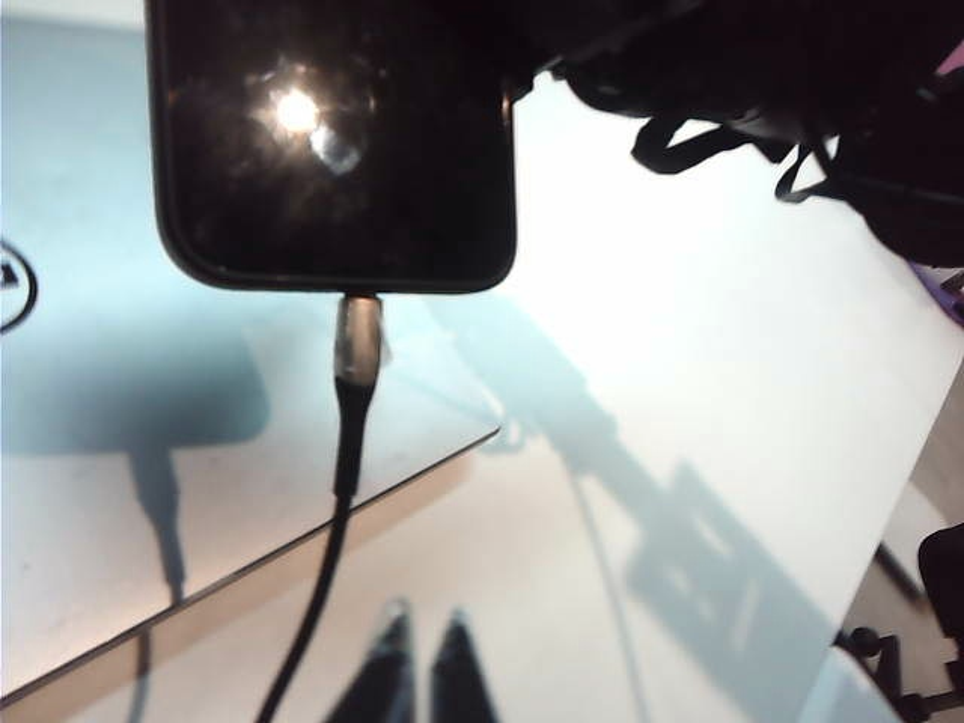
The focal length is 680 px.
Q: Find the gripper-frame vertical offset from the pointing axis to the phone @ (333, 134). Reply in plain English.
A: Relative to where the jaws point in the wrist view, the phone @ (333, 134) is 5.2 centimeters up.
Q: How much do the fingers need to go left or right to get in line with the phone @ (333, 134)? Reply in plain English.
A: The lateral offset of the phone @ (333, 134) from the gripper fingertips is 2.5 centimeters to the left.
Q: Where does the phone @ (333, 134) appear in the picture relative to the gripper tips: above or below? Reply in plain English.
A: In the picture, the phone @ (333, 134) is above the gripper tips.
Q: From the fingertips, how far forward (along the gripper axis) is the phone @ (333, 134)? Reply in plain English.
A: Along where the gripper points, the separation between its tips and the phone @ (333, 134) is 8.2 centimeters.
